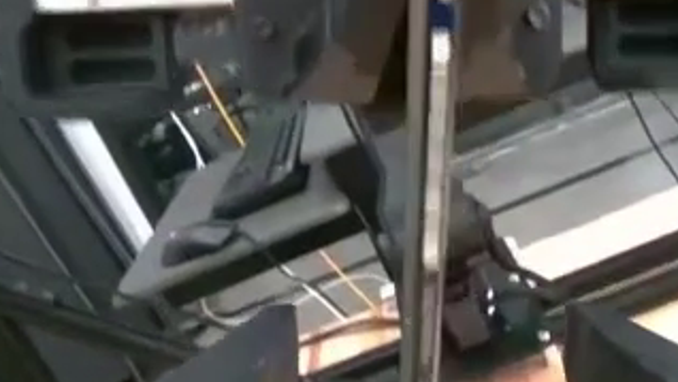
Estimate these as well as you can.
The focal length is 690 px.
Operator: Which one is more in the foreground, the surface at <67, 338> or the surface at <137, 75>?
Robot: Out of the surface at <67, 338> and the surface at <137, 75>, closest to the camera is the surface at <137, 75>.
Operator: Please tell me the depth of the surface at <269, 5> as seen from the camera. Round it.
Robot: The depth of the surface at <269, 5> is 15 cm.
Operator: I'd like the distance from the camera to the surface at <150, 297>. Round it.
Robot: Measured from the camera, the surface at <150, 297> is 94 cm away.
Operator: If I'm looking through this camera, how far away is the surface at <84, 107>? Round it.
Robot: From the look of it, the surface at <84, 107> is 16 cm from the camera.
